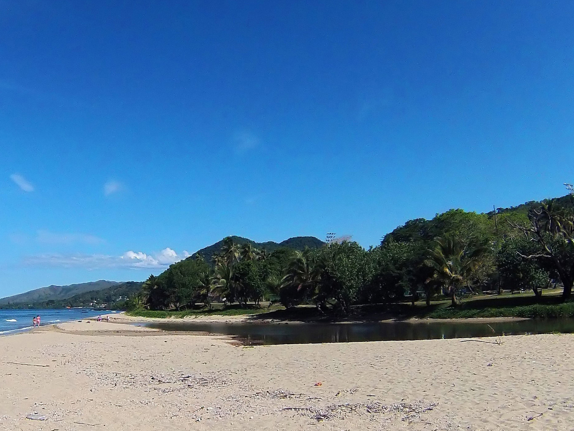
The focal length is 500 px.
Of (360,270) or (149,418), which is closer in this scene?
(149,418)

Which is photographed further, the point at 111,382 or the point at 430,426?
the point at 111,382

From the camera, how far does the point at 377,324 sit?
1791 inches

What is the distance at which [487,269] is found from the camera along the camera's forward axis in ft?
169

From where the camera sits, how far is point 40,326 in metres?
63.9

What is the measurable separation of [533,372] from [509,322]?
2884 centimetres

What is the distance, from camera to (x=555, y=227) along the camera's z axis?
245 ft

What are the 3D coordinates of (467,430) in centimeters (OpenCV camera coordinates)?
(292, 352, 851)

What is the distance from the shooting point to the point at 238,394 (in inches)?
492

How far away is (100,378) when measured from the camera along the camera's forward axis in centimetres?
1598

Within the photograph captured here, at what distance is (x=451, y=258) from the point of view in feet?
166

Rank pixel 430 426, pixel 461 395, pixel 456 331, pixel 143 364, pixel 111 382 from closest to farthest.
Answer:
pixel 430 426
pixel 461 395
pixel 111 382
pixel 143 364
pixel 456 331

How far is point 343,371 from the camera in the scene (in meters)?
15.5

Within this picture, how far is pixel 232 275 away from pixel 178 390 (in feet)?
216

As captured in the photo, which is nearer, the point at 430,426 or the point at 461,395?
the point at 430,426

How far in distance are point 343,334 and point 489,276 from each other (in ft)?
82.8

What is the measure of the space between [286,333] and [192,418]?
28.7 metres

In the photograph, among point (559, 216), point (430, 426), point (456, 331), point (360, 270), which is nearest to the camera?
point (430, 426)

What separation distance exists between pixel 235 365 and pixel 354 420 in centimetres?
954

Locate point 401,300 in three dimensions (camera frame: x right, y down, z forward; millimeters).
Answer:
(13259, 10054, 60604)

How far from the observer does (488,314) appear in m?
45.0

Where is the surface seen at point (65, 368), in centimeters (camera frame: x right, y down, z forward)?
(-859, 594, 1868)

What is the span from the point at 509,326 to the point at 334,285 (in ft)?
69.0
